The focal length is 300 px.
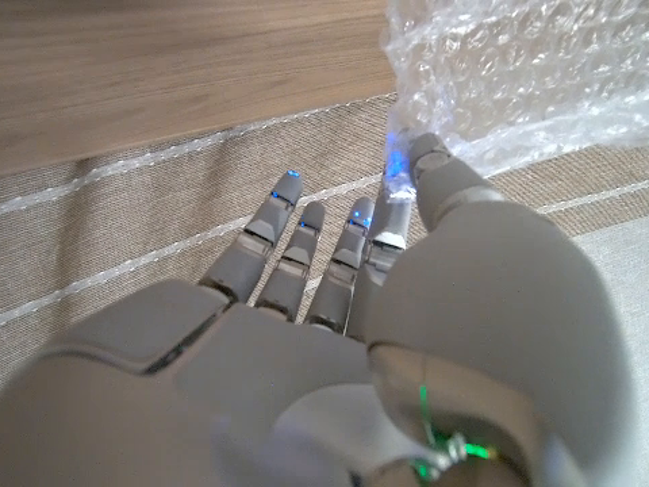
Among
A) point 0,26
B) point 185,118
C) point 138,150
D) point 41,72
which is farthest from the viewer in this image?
point 138,150

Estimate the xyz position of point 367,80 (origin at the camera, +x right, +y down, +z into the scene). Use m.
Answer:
(0.053, -0.182, 0.367)

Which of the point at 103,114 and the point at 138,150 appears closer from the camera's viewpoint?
the point at 103,114

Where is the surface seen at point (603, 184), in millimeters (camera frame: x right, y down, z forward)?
(490, -95, 495)

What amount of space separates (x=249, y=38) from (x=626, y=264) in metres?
0.69

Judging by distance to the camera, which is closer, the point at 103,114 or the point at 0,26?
the point at 0,26

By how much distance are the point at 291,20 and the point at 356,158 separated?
0.22 m

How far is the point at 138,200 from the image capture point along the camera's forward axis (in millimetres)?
400

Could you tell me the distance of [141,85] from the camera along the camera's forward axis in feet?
0.87

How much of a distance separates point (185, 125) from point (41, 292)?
26.0cm

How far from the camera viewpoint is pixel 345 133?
432 mm

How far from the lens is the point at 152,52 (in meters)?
0.23

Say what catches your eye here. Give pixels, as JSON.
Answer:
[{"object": "bubble wrap", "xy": [542, 68]}]

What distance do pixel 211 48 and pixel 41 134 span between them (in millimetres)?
189

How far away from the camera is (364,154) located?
43.7 cm

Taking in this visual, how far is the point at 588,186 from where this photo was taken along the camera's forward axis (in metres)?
0.49

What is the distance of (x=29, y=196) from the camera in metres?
0.38

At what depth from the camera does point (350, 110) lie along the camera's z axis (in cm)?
43.0
